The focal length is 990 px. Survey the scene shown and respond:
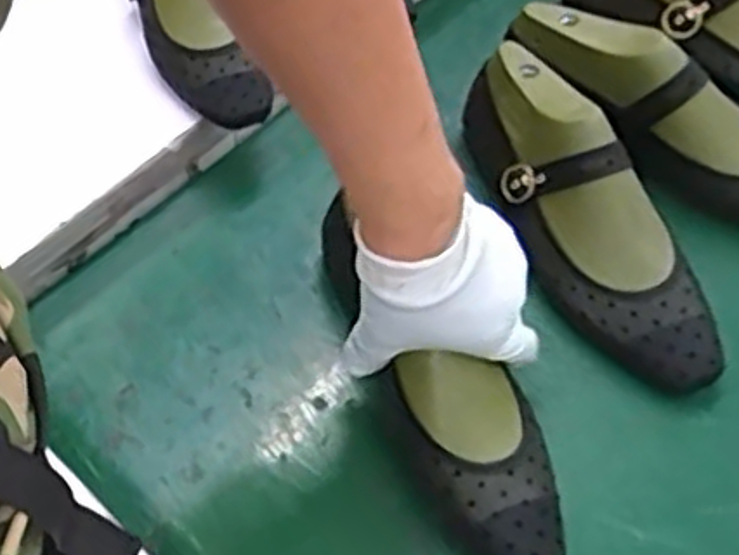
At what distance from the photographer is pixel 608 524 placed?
2.175 ft

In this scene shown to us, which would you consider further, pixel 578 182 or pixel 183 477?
pixel 578 182

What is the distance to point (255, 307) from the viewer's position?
2.404ft

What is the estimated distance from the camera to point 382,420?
69.9cm

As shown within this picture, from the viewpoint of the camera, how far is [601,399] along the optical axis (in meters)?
0.722

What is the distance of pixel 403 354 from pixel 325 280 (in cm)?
13.1

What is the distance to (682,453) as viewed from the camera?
0.696 m

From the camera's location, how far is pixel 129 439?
659mm

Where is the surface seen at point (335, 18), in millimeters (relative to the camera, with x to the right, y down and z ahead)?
(-17, -127, 481)

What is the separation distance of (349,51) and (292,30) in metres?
0.030

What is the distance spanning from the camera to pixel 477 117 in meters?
0.828

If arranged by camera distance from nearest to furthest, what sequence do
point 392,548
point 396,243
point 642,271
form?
point 396,243 → point 392,548 → point 642,271

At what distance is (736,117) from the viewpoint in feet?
2.634

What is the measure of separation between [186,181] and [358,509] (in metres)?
0.311

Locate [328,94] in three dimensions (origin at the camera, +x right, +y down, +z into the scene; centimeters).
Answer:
(-2.1, -9.4, 50.3)

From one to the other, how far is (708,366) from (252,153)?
390 millimetres

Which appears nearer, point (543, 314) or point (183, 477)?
point (183, 477)

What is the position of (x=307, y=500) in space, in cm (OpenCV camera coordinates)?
(-4.2, 14.2, 65.3)

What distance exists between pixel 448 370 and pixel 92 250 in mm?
301

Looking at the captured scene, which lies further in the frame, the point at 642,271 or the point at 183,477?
the point at 642,271

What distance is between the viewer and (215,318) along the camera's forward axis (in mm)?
726

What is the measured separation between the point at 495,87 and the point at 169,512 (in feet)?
1.354

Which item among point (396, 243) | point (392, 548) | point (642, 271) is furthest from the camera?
point (642, 271)
